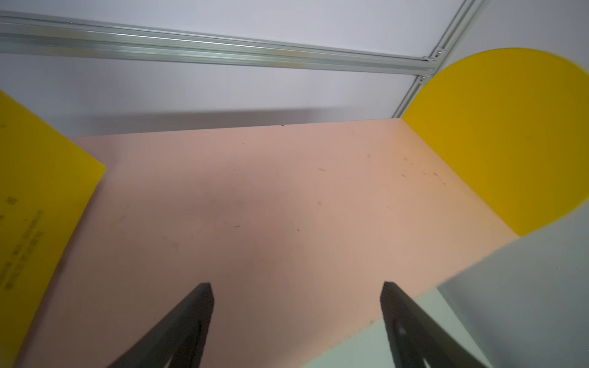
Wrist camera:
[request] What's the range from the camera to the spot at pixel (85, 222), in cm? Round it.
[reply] I'd say 14 centimetres.
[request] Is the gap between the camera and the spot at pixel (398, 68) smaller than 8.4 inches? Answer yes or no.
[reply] No.
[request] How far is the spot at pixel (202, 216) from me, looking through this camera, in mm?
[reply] Depth: 158 millimetres.
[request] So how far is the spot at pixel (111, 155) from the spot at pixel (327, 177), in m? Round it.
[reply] Approximately 0.19 metres.
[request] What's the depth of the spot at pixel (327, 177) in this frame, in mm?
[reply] Somewhere near 214 millimetres.
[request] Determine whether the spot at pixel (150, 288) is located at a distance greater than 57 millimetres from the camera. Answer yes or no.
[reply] Yes.
